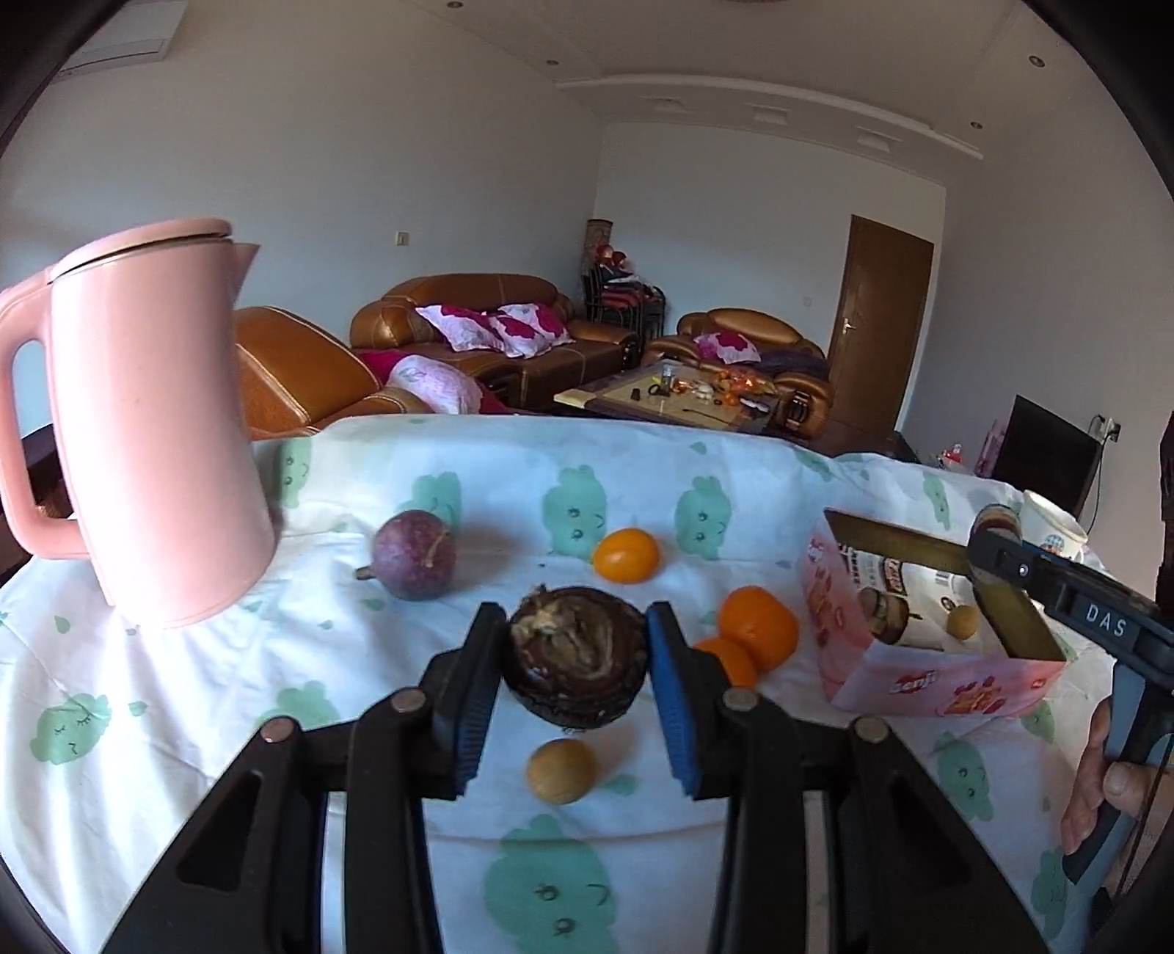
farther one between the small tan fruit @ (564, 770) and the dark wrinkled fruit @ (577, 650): The small tan fruit.
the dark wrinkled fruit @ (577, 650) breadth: 3.4 cm.
